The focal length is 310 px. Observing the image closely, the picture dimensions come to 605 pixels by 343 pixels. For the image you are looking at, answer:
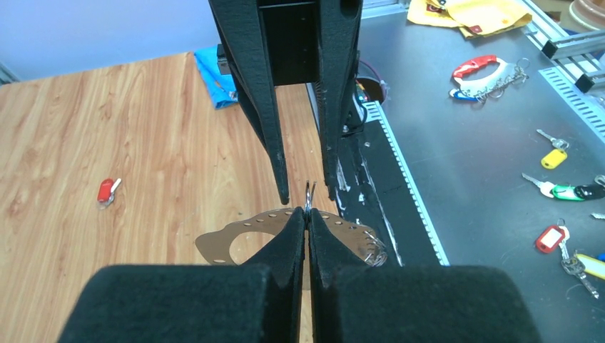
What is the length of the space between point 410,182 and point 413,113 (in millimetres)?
155

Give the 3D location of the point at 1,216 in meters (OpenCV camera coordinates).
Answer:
(-0.532, 0.073, 0.529)

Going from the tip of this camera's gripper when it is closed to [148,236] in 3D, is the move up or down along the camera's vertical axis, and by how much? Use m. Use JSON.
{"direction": "down", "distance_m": 0.080}

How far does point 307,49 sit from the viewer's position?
0.166 m

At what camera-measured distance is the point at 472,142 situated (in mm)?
538

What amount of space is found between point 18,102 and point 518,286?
1.026m

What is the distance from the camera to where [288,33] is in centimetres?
15.7

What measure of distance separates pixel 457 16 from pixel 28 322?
38.66 inches

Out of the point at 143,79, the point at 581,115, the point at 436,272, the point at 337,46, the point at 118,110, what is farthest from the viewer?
the point at 143,79

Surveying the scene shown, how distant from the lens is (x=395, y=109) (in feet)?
1.941

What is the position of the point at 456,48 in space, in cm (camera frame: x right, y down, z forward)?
(32.7, -27.9, 67.5)

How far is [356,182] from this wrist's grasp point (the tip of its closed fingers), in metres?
0.371

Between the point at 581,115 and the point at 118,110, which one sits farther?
the point at 118,110

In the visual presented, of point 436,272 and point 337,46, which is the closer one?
point 436,272

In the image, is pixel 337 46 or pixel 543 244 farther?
pixel 543 244

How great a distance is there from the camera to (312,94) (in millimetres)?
630

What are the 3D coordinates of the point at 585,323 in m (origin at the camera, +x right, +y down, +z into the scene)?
(0.345, 0.184, 0.379)

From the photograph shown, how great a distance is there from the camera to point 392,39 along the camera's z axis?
0.707 metres

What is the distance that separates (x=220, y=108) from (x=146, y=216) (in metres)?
0.254

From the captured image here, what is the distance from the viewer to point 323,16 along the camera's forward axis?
12.2cm

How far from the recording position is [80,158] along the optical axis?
58.7 centimetres

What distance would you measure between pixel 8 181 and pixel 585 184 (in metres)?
0.998

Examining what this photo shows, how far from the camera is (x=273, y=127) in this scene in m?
0.131

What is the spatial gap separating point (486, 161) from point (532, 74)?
256mm

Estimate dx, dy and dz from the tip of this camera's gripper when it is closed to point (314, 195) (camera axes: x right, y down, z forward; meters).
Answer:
(0.012, 0.015, 0.357)

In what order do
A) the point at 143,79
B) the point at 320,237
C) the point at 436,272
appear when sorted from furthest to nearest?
the point at 143,79, the point at 320,237, the point at 436,272

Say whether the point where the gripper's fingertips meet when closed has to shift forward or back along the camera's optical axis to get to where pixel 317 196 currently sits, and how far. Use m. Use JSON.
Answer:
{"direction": "forward", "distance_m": 0.356}
